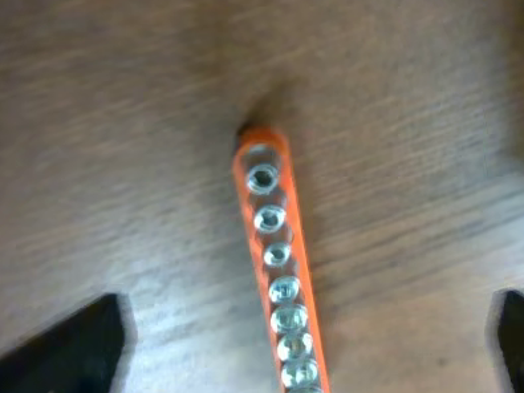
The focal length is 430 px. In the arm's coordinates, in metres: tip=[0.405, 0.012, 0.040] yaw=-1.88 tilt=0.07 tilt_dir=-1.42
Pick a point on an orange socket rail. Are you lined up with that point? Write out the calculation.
Orange socket rail: at (264, 178)
Going straight down, the gripper lands at: (302, 218)
Offset right in the picture ~ -0.011 m
Offset up in the picture ~ 0.018 m
Picture right, in the arm's axes = (cos(yaw), sin(yaw)) = (cos(-1.88), sin(-1.88)) = (-0.304, -0.953)
Picture up, in the arm's axes = (-sin(yaw), cos(yaw)) = (0.953, -0.304)
Move = offset right * picture right + offset up * picture up = -0.011 * (-0.304, -0.953) + 0.018 * (0.953, -0.304) = (0.020, 0.005) m
Target = tip + move = (0.405, 0.012) + (0.020, 0.005) = (0.425, 0.017) m
Distance to move = sqrt(0.020**2 + 0.005**2) = 0.021 m
Lined up (within 0.02 m)? 0.021 >= 0.02, so no
